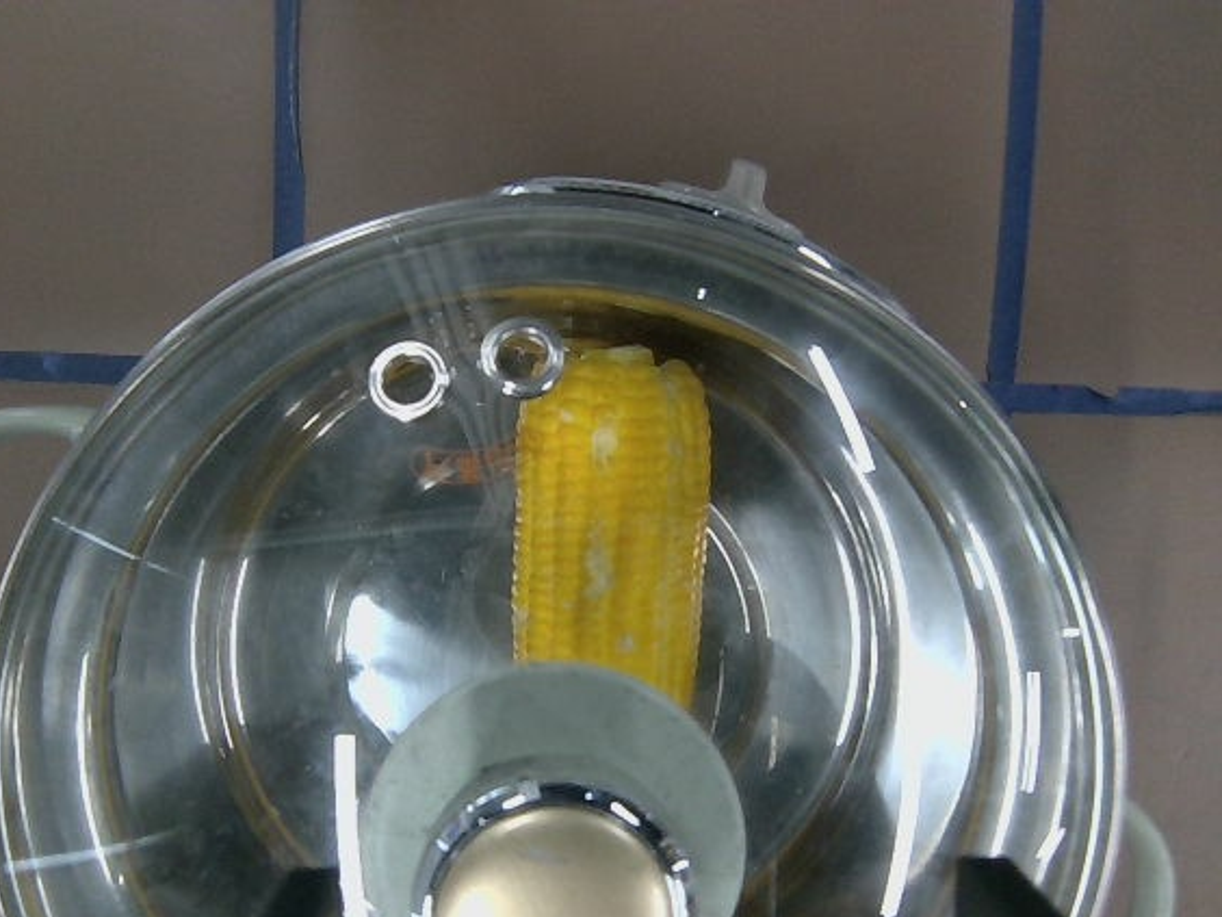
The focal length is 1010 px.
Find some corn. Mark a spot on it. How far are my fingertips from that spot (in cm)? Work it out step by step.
Where the fingertips would meet: pixel (641, 883), depth ≈ 16.0 cm
Corn: pixel (614, 454), depth ≈ 24.6 cm
Forward = object depth - fingertip depth = 24.6 - 16.0 = 8.6 cm
Right of the fingertips ≈ 0.0 cm
Down from the fingertips ≈ -7.4 cm
Total distance = sqrt(forward^2 + right^2 + down^2) = sqrt(8.6^2 + 0.0^2 + (-7.4)^2) = 11.3 cm
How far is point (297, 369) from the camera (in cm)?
22.2
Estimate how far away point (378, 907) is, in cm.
18.2
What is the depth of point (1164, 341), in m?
0.342
